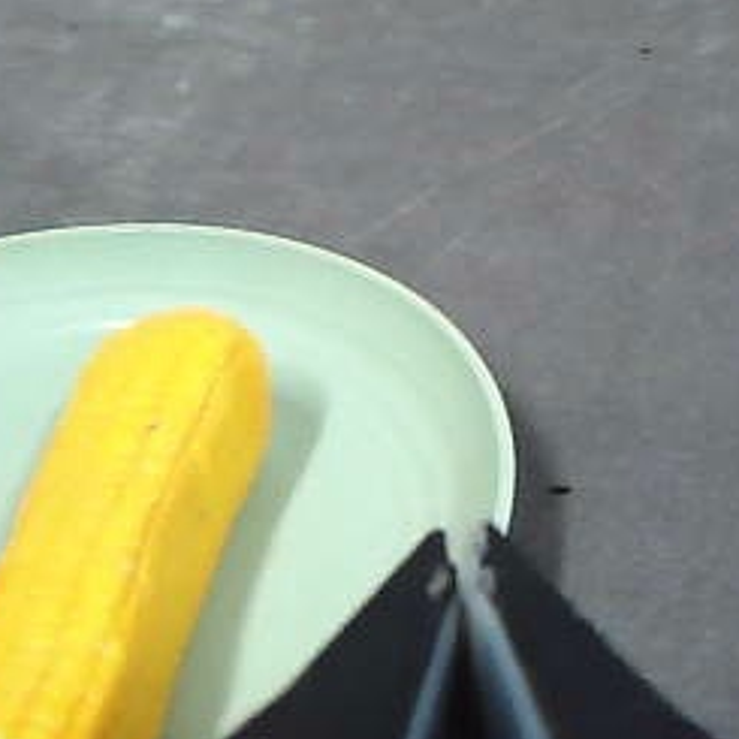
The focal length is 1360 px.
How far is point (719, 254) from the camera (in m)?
0.392
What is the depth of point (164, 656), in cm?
24.8
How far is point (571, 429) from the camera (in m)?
0.331
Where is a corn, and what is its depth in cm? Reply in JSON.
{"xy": [49, 719], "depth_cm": 21.9}
